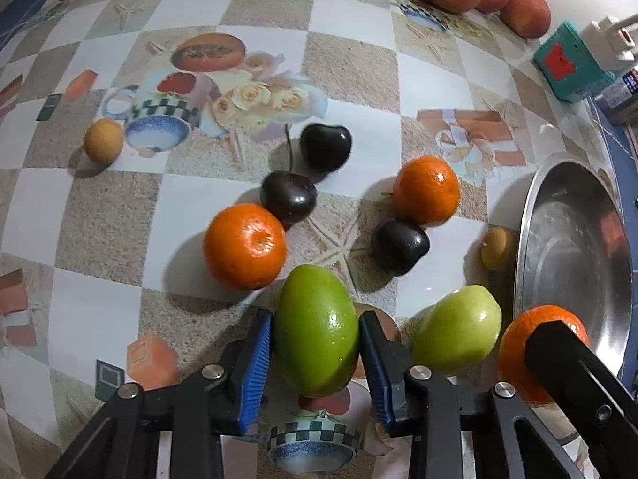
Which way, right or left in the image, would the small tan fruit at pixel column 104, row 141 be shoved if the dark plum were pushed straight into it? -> Left
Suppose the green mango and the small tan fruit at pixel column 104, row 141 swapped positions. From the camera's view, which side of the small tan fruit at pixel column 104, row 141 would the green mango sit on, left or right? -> Left
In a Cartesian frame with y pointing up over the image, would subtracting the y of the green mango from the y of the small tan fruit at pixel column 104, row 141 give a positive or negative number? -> Positive
